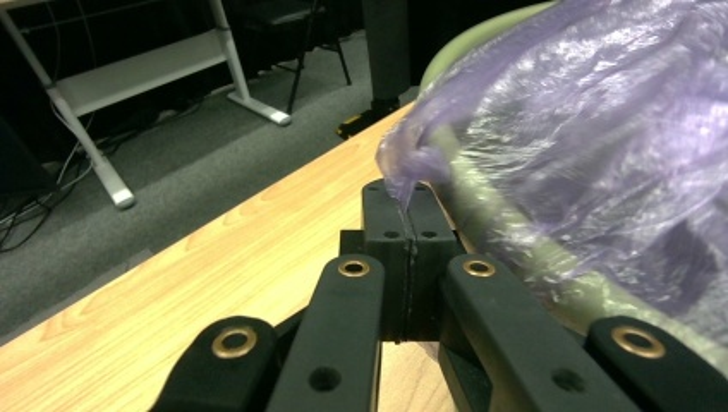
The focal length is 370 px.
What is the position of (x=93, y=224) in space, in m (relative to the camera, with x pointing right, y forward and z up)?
(-0.993, 1.357, -0.065)

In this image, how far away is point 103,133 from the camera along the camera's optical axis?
5.579 feet

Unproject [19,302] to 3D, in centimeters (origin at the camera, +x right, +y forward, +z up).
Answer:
(-103.8, 111.6, -29.2)

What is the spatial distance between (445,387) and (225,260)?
0.697ft

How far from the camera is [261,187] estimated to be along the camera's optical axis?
4.778 feet

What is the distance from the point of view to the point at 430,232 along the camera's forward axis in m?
0.086

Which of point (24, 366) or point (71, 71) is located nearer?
point (24, 366)

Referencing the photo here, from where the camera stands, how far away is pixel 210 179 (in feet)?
4.960

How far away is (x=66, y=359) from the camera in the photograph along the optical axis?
274 mm

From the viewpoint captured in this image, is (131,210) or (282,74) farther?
(282,74)

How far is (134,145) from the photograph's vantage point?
1748 mm

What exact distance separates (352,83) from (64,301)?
5.305 ft

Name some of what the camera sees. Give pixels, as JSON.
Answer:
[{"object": "bag", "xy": [411, 184]}]

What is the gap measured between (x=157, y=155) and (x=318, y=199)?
157.5 cm

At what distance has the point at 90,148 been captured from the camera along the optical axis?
59.27 inches

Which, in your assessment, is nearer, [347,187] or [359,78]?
[347,187]

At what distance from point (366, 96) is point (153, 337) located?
1.810m

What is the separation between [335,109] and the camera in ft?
6.170
